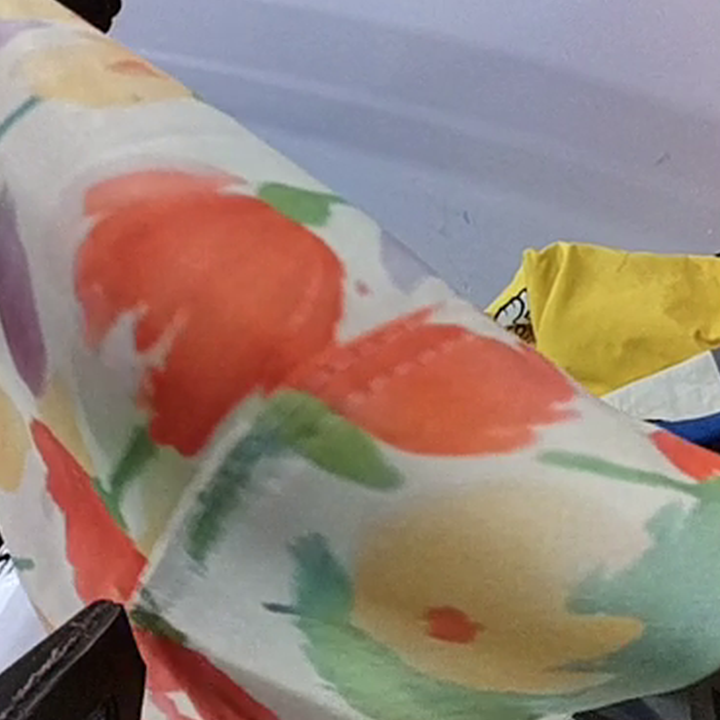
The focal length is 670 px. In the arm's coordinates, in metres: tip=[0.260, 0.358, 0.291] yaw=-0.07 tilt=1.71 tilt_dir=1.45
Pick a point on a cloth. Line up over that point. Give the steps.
Cloth: pixel (365, 422)
Spot straight below the gripper: (414, 641)
Gap right in the picture ≈ 0.013 m, after correcting for the viewing angle (in raw pixels, the point is left of the landing spot)
Gap up in the picture ≈ -0.012 m, after correcting for the viewing angle (in raw pixels, the point is above the landing spot)
Picture right, in the arm's axes = (cos(yaw), sin(yaw)) = (cos(-0.07), sin(-0.07)) = (0.998, -0.070)
Picture up, in the arm's axes = (-sin(yaw), cos(yaw)) = (0.070, 0.998)
Move = gap right × picture right + gap up × picture up = 0.013 × (0.998, -0.070) + (-0.012) × (0.070, 0.998) = (0.012, -0.013) m
Target = tip + move = (0.260, 0.358) + (0.012, -0.013) = (0.272, 0.345) m
Length of the move = √(0.012² + (-0.013)²) = 0.018 m
Lined up already (within 0.02 m)? 0.018 < 0.02, so yes
